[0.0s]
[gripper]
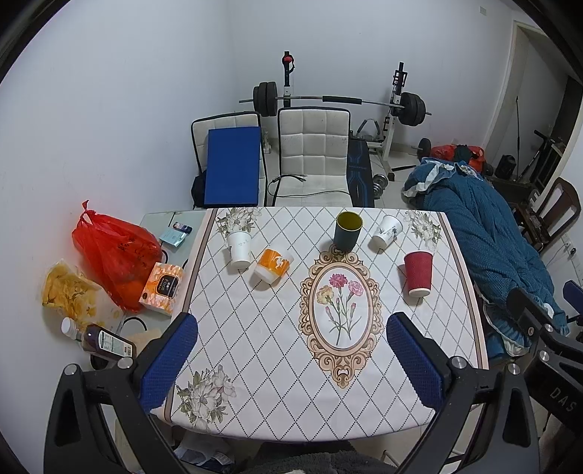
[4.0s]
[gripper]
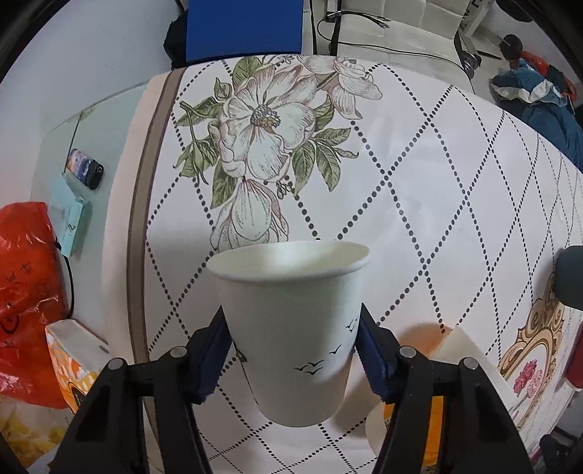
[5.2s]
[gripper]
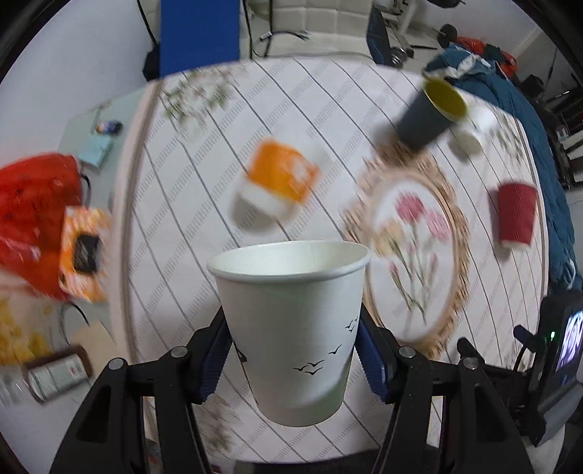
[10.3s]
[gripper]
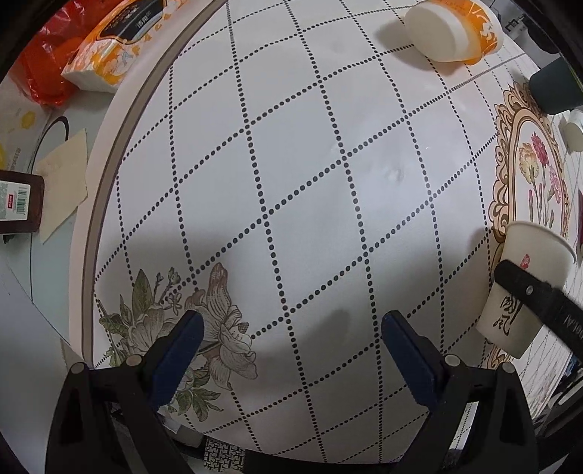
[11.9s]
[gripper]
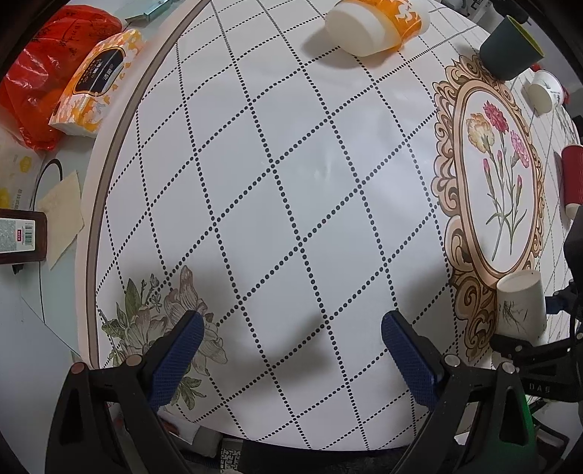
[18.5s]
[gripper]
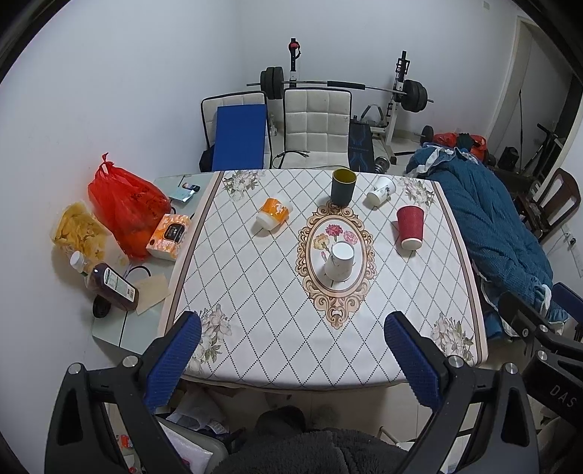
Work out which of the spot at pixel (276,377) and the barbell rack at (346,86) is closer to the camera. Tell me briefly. That's the spot at pixel (276,377).
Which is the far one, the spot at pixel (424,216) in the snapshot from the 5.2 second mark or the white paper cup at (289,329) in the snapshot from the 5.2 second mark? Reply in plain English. Farther: the spot at pixel (424,216) in the snapshot from the 5.2 second mark
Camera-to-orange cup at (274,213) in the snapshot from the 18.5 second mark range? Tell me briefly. Looks like 608mm.
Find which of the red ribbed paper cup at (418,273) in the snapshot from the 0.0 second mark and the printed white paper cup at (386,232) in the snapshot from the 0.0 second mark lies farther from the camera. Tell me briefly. Probably the printed white paper cup.
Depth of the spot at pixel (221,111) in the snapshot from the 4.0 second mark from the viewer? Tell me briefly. 150mm, roughly.
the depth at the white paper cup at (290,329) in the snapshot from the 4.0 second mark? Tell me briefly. Around 73mm.
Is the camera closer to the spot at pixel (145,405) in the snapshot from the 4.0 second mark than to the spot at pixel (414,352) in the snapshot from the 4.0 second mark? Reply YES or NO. NO
